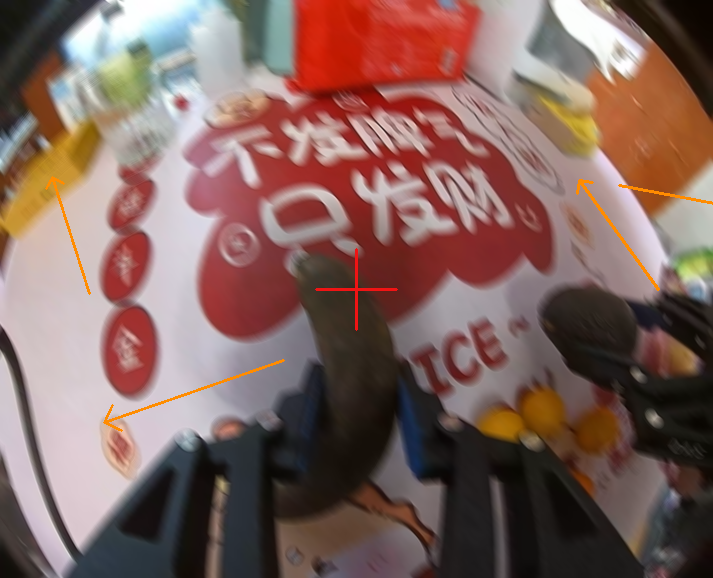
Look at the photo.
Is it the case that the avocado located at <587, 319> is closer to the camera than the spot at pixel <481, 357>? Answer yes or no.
yes

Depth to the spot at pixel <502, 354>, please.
164 mm

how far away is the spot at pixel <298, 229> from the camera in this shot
177 mm

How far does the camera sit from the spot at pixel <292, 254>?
170 mm

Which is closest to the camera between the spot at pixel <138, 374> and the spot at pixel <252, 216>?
the spot at pixel <138, 374>

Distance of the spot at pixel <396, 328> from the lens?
161 mm

